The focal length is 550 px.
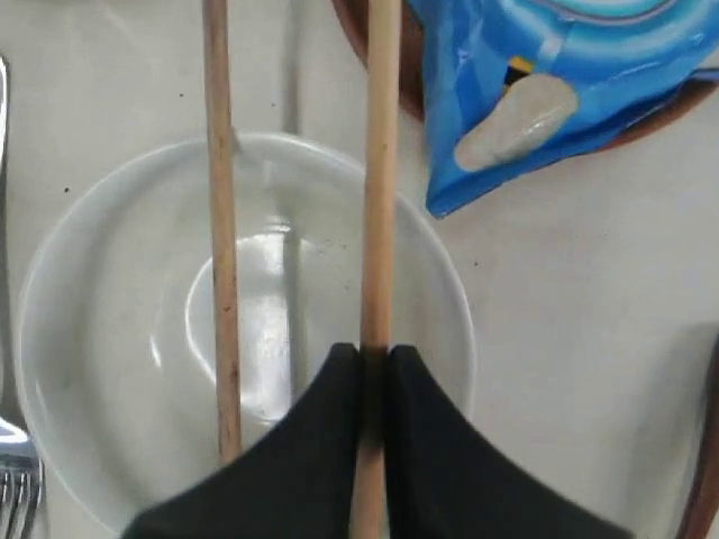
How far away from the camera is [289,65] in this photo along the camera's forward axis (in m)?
0.203

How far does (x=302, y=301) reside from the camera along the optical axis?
19.9cm

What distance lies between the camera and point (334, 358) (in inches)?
4.32

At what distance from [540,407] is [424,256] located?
9.0 centimetres

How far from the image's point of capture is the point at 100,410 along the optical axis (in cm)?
17.5

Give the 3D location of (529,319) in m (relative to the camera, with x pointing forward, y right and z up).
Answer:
(0.203, 0.063, -0.027)

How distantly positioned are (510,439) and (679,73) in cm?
13.5

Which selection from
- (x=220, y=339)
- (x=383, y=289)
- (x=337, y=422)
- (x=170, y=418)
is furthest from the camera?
(x=170, y=418)

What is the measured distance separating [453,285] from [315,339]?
7.0cm

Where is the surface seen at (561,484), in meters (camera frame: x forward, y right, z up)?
(0.208, 0.075, -0.088)

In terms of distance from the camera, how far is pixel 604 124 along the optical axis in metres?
0.158

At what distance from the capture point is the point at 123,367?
18.6cm

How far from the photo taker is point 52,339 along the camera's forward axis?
0.164m

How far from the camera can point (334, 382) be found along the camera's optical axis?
0.317ft

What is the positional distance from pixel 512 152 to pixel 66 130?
161 mm

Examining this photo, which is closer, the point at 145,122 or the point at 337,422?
the point at 337,422

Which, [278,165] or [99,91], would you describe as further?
[99,91]
